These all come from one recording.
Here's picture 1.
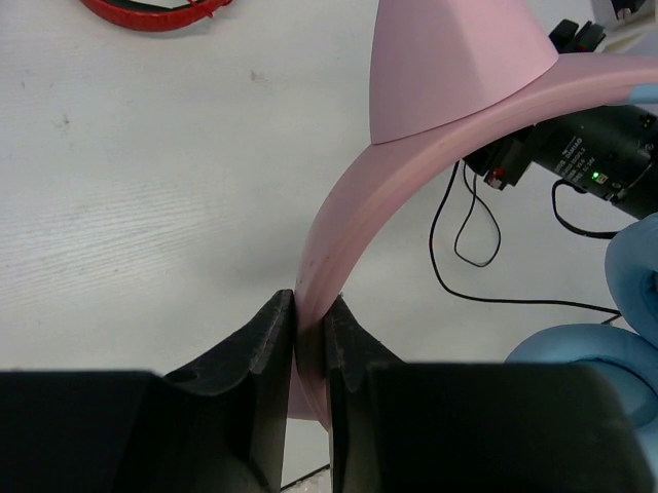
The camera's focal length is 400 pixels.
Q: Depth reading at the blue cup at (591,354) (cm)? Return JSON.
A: {"value_cm": 18.0}
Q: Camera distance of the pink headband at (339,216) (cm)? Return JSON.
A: {"value_cm": 10.6}
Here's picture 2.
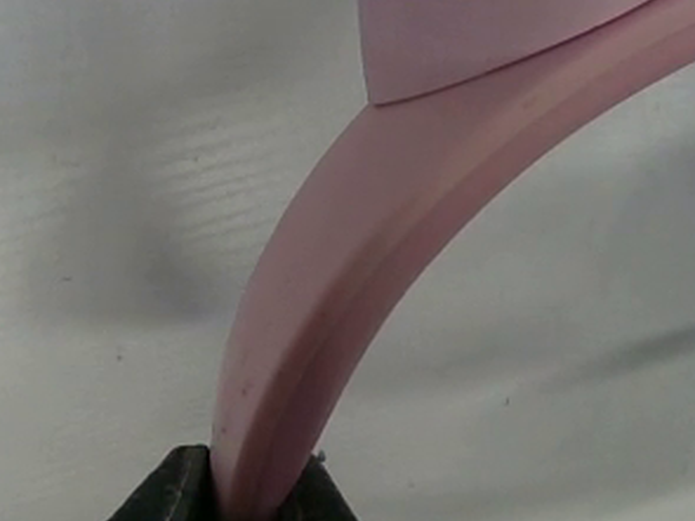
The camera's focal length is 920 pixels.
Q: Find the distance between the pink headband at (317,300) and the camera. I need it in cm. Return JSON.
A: {"value_cm": 10.4}
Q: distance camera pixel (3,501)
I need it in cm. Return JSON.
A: {"value_cm": 24.9}
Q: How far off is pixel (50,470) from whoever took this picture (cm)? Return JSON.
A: {"value_cm": 24.9}
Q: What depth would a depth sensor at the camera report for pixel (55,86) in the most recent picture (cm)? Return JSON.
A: {"value_cm": 21.3}
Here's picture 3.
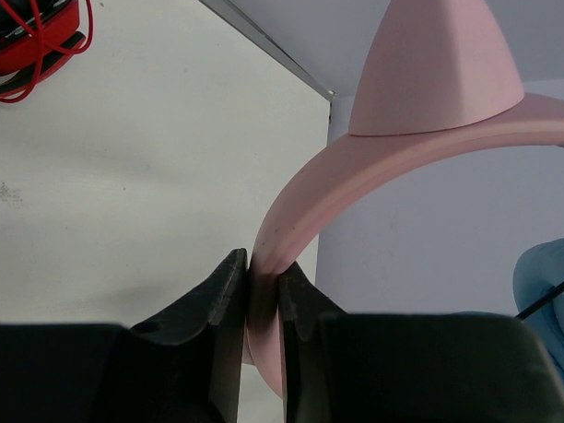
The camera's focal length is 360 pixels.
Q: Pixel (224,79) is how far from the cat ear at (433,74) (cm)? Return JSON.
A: {"value_cm": 44.8}
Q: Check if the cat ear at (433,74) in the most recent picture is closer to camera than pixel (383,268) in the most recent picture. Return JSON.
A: {"value": true}
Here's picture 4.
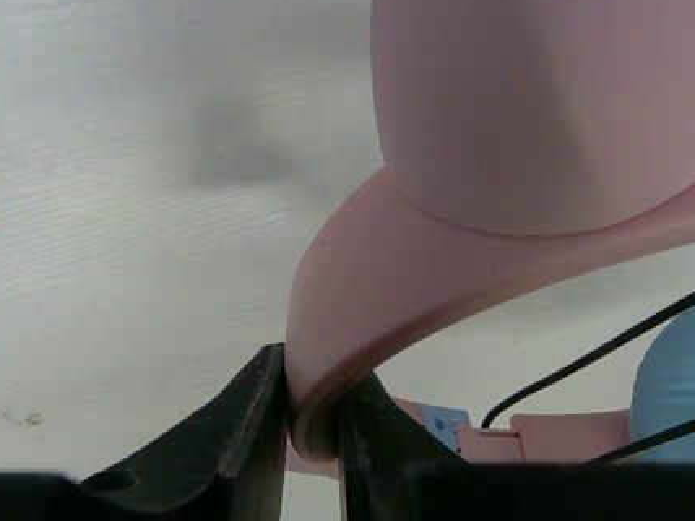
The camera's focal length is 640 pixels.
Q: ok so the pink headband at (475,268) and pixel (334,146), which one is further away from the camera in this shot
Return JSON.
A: {"value": "pixel (334,146)"}
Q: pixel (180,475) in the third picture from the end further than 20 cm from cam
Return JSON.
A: {"value": false}
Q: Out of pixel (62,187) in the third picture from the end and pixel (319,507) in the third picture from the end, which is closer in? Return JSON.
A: {"value": "pixel (319,507) in the third picture from the end"}
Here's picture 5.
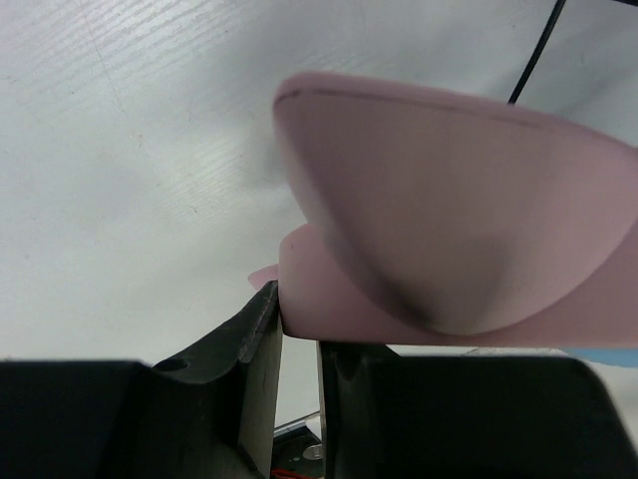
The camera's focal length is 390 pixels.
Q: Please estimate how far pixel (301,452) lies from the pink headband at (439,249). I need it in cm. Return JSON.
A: {"value_cm": 42.2}
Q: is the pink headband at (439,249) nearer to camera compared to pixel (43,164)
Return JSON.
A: {"value": true}
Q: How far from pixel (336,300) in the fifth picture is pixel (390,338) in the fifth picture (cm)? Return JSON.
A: {"value_cm": 1.7}
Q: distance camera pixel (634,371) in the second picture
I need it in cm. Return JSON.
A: {"value_cm": 29.2}
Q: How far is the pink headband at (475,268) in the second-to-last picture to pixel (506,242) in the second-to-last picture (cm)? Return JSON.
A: {"value_cm": 0.6}
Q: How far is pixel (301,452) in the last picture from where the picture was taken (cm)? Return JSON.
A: {"value_cm": 43.5}
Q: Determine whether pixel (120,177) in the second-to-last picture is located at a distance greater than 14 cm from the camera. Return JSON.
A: {"value": true}
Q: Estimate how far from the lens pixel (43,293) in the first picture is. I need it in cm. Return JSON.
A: {"value_cm": 35.5}
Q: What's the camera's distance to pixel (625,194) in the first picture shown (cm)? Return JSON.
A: {"value_cm": 24.6}
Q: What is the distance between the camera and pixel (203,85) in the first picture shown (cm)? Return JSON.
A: {"value_cm": 41.8}
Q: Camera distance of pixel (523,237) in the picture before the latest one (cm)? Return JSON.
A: {"value_cm": 9.3}
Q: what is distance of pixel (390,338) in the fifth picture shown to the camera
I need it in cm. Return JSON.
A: {"value_cm": 9.6}
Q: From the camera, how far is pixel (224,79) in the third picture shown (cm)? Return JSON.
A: {"value_cm": 50.1}
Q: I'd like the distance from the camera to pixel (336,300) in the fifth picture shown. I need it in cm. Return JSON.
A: {"value_cm": 10.3}
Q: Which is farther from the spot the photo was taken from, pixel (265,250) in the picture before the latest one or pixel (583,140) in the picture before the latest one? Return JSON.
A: {"value": "pixel (265,250) in the picture before the latest one"}
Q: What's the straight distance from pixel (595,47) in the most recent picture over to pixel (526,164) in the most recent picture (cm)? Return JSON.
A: {"value_cm": 19.2}
